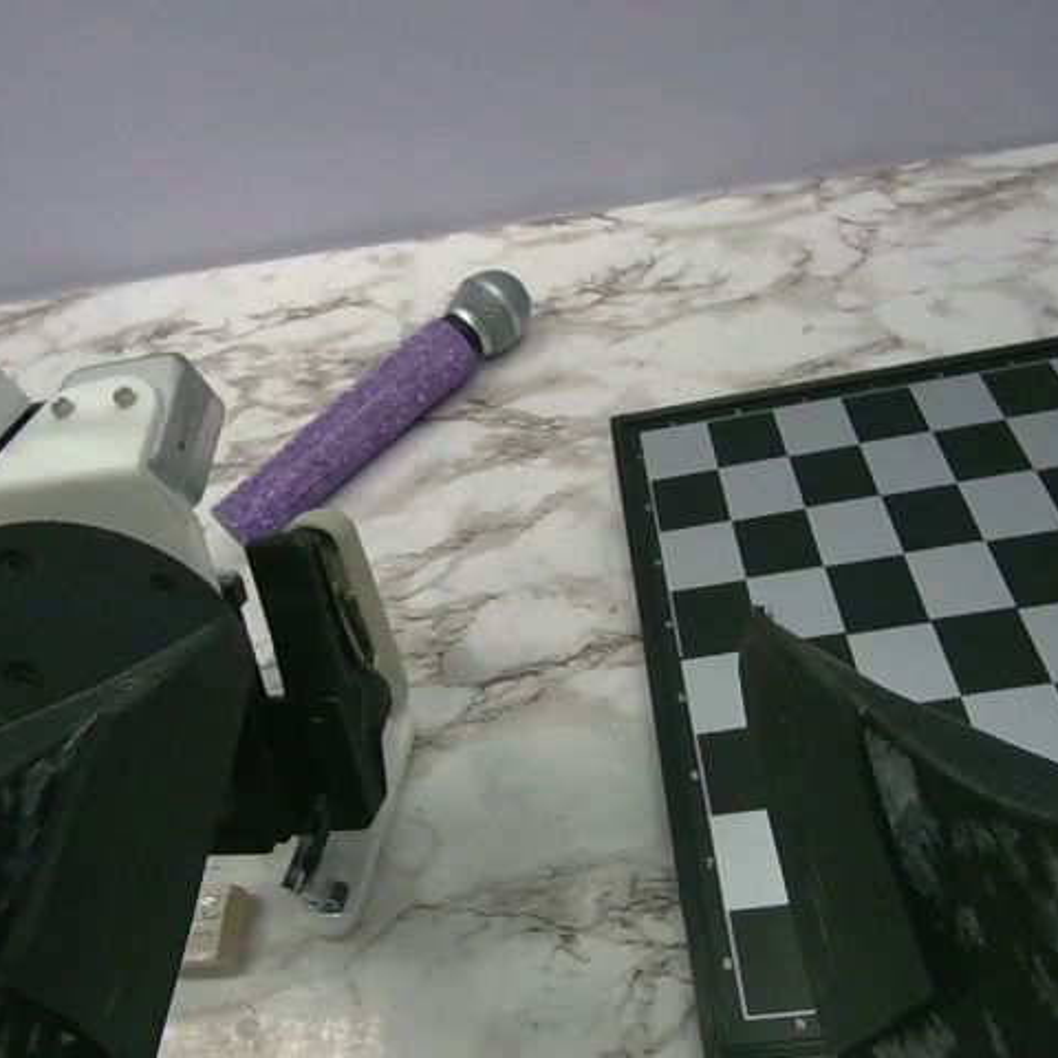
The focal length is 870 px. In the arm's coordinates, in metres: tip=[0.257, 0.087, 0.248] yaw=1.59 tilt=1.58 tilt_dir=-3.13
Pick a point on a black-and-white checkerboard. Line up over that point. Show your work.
Black-and-white checkerboard: pixel (992, 527)
Where the gripper would land: (652, 985)
Gap right in the image ≈ 0.176 m
Gap up in the image ≈ 0.173 m
Image right, in the arm's axes = (cos(yaw), sin(yaw)) = (cos(1.59), sin(1.59)) = (-0.019, 1.000)
Image up, in the arm's axes = (-sin(yaw), cos(yaw)) = (-1.000, -0.019)
Move = gap right × image right + gap up × image up = 0.176 × (-0.019, 1.000) + 0.173 × (-1.000, -0.019) = (-0.176, 0.173) m
Goal = tip + move = (0.257, 0.087) + (-0.176, 0.173) = (0.081, 0.260) m
Distance to move = √((-0.176)² + 0.173²) = 0.247 m
Lined up before the move (within 0.02 m)? 0.247 ≥ 0.02, so no
